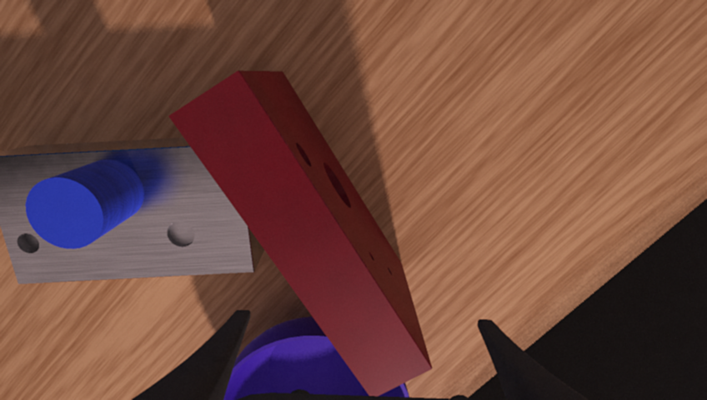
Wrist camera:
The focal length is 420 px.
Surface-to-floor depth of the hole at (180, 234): 0.5 cm
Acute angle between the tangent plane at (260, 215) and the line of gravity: 90 degrees
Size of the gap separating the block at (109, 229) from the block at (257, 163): 0.6 cm
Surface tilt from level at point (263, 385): 40 degrees
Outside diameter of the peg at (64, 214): 3.9 cm
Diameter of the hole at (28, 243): 1.4 cm
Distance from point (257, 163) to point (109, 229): 11.5 cm
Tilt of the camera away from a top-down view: 17 degrees
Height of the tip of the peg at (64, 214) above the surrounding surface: 4.7 cm
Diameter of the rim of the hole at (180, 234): 1.8 cm
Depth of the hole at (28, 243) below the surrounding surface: 0.7 cm
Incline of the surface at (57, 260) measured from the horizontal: 0 degrees
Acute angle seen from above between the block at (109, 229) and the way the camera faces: 90 degrees
